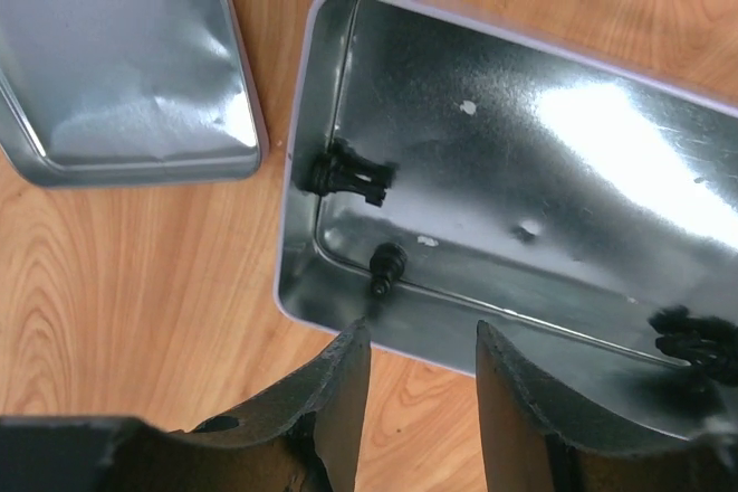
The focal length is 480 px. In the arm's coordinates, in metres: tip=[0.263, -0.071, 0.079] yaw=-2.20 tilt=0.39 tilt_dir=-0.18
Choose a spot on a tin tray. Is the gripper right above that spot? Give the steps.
Tin tray: pixel (107, 83)
Spot straight below the gripper: (451, 233)
Error right in the picture ≈ -0.141 m
Error up in the picture ≈ 0.054 m
Picture right, in the arm's axes = (cos(yaw), sin(yaw)) = (cos(-2.20), sin(-2.20)) = (-0.589, -0.808)
Picture up, in the arm's axes = (-sin(yaw), cos(yaw)) = (0.808, -0.589)
Move = error right * picture right + error up * picture up = -0.141 * (-0.589, -0.808) + 0.054 * (0.808, -0.589) = (0.127, 0.082) m
Target = tip + move = (0.263, -0.071) + (0.127, 0.082) = (0.390, 0.011) m
Length of the move = sqrt(0.127^2 + 0.082^2) = 0.151 m
Lined up (within 0.02 m)? 0.151 >= 0.02, so no
